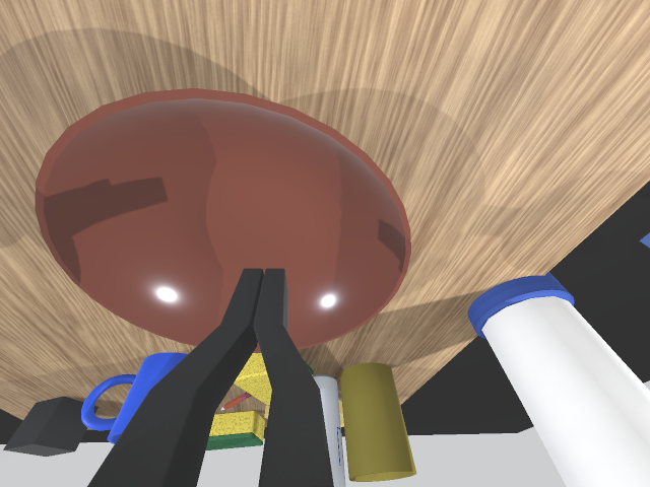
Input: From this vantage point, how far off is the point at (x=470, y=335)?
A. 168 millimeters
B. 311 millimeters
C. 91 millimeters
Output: B
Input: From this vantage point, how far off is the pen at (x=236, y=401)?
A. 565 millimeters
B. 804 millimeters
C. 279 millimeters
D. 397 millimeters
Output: D
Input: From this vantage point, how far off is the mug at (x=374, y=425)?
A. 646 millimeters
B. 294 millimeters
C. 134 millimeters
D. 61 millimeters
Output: B
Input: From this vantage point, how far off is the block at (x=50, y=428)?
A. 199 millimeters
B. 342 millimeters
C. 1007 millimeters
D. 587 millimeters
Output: B
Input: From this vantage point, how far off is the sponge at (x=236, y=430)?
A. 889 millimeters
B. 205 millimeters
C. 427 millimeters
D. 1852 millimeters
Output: C
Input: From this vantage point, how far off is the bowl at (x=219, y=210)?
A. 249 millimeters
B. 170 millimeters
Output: B
